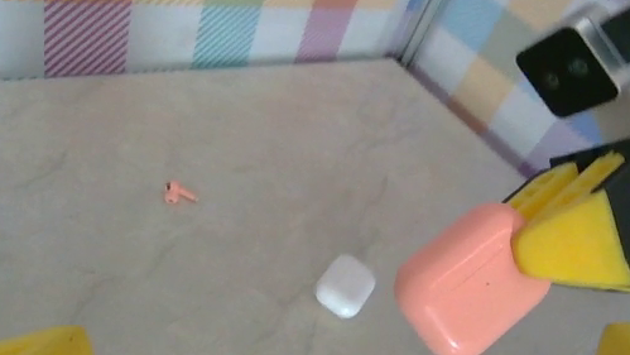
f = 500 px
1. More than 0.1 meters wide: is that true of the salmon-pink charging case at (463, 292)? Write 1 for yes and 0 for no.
0
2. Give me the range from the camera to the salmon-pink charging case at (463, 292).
roughly 18.1 centimeters
